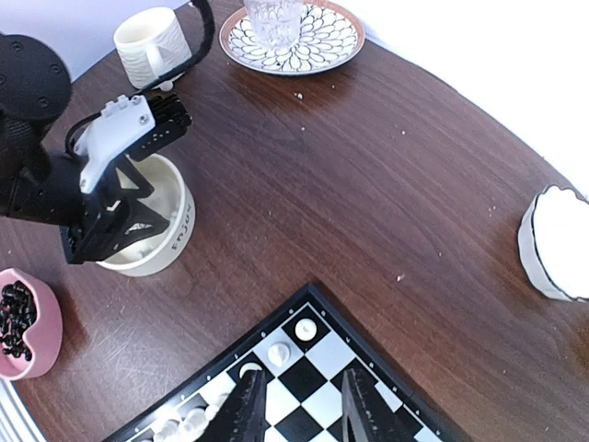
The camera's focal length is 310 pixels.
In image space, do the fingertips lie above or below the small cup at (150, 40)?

Below

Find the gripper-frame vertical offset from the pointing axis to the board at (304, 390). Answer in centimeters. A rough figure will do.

Down: 14 cm

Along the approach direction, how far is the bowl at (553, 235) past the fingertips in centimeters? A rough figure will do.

19 cm

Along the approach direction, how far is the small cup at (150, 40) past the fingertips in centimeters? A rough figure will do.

32 cm

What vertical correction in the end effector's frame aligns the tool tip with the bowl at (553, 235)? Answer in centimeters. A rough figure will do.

Down: 4 cm

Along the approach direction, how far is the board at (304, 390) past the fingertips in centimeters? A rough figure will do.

10 cm

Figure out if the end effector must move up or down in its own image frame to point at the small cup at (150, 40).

Up

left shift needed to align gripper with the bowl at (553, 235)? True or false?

False

